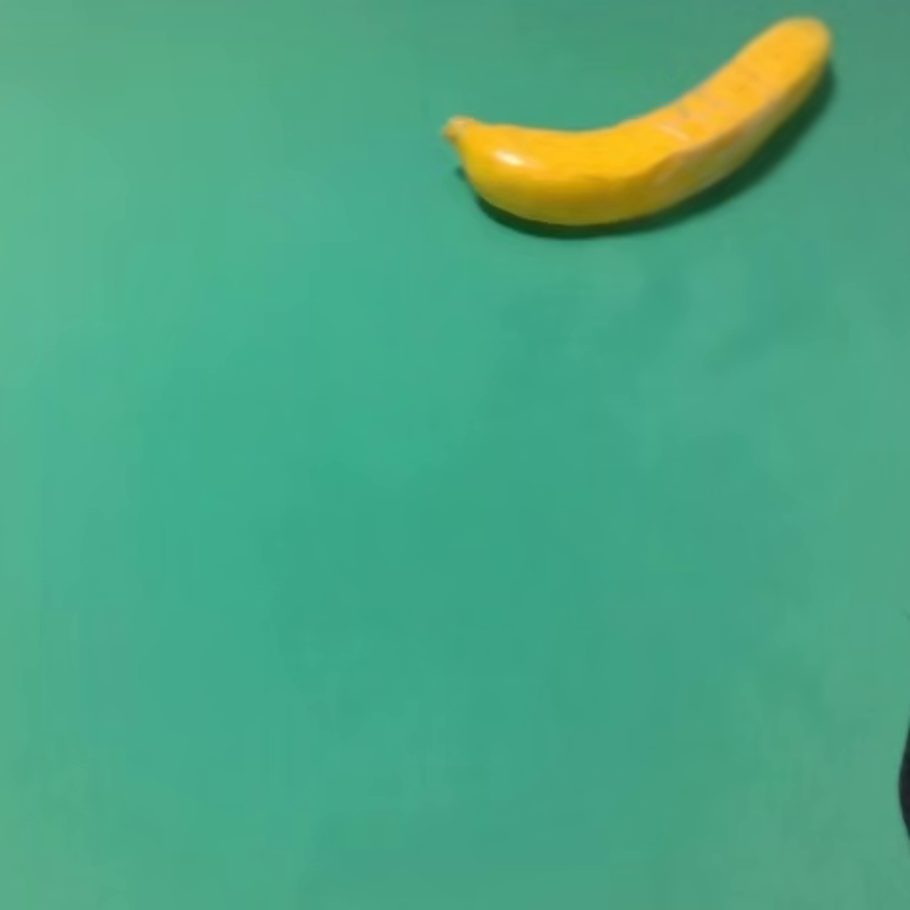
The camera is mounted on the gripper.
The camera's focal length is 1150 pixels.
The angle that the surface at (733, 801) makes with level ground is 0 deg.
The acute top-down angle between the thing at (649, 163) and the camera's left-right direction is 25 deg.
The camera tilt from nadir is 32 deg.
